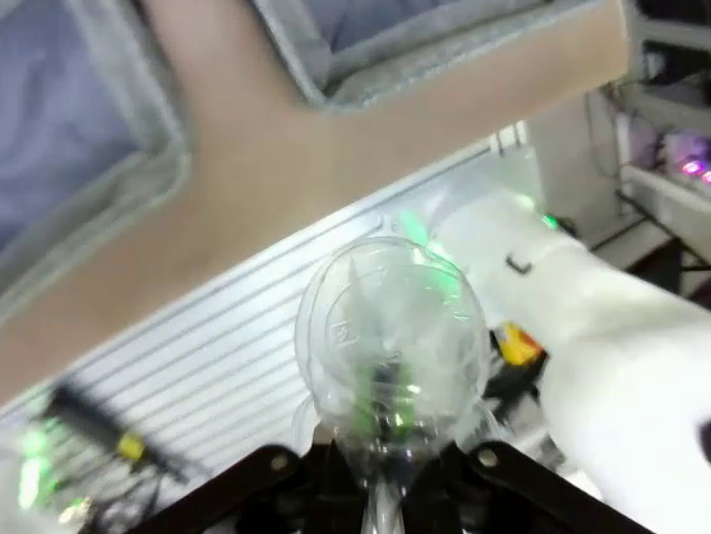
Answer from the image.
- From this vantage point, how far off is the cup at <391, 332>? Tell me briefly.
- Roughly 11.0cm.
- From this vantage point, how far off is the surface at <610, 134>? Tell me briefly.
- Roughly 165.6cm.
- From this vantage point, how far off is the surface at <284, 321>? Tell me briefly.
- Roughly 60.8cm.
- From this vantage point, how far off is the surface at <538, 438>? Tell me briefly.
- Roughly 75.9cm.
